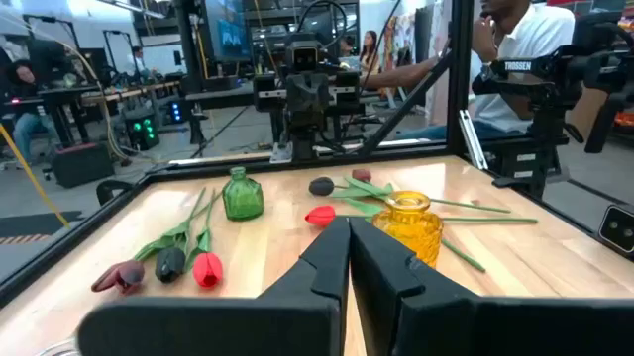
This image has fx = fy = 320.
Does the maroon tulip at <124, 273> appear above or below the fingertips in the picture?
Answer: Below.
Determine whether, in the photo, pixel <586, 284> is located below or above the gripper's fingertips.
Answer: Below.
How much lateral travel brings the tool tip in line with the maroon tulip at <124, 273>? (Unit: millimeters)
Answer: 239 mm to the left.
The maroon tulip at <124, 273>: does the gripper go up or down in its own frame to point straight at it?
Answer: Down.
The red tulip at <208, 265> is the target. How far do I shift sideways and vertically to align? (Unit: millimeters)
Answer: 141 mm to the left; 166 mm down.
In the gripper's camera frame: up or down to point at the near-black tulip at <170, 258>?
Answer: Down.
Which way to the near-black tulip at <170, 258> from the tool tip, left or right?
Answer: Left.
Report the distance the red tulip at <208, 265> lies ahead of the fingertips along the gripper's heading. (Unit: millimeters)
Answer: 222 mm.
